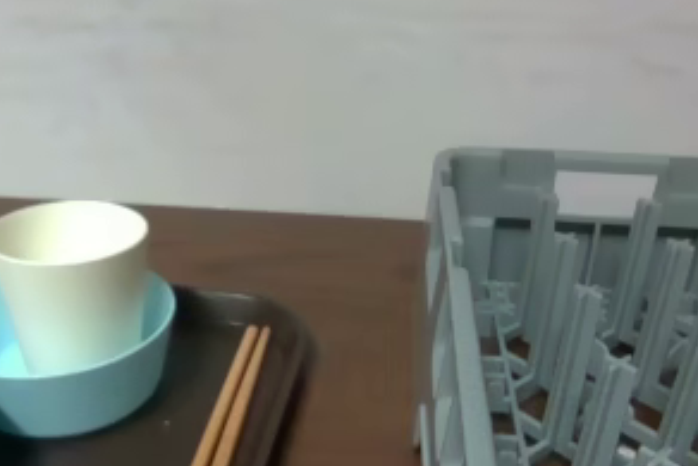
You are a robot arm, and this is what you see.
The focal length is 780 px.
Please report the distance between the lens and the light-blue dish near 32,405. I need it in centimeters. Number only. 35.2
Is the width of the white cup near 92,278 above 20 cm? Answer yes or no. No
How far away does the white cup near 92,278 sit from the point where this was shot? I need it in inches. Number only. 13.6
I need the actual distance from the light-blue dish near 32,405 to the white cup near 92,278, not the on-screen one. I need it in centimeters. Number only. 6.4
